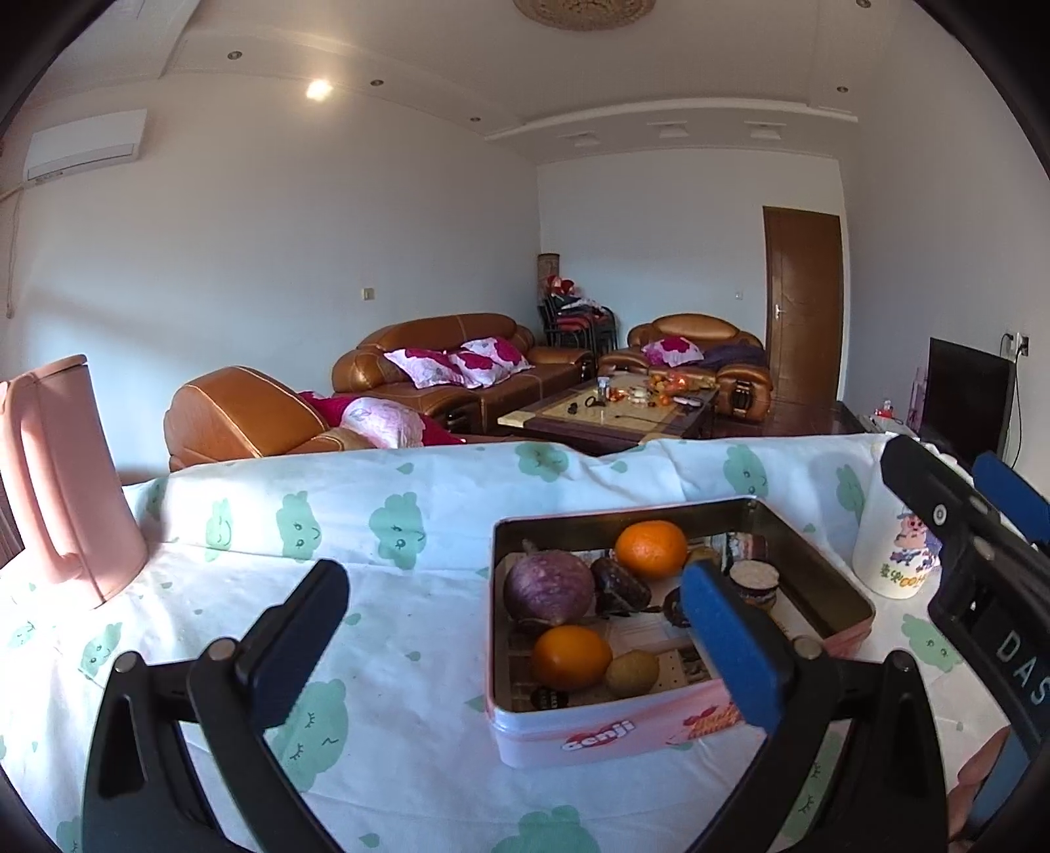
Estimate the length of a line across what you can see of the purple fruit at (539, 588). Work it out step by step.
Actual size ~ 4.9 cm
Endpoints: (504, 588), (594, 588)
Apparent size = 594 - 504 = 90 px
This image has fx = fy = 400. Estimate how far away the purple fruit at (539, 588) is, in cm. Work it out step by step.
Depth = focal length * actual size / apparent size = 400 * 4.9 / 90 = 21.8 cm
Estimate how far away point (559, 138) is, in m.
3.264
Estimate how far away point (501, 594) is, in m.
0.247
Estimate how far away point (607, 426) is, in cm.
161.3
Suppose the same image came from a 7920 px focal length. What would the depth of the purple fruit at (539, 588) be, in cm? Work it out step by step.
Depth = focal length * actual size / apparent size = 7920 * 4.9 / 90 = 431.2 cm
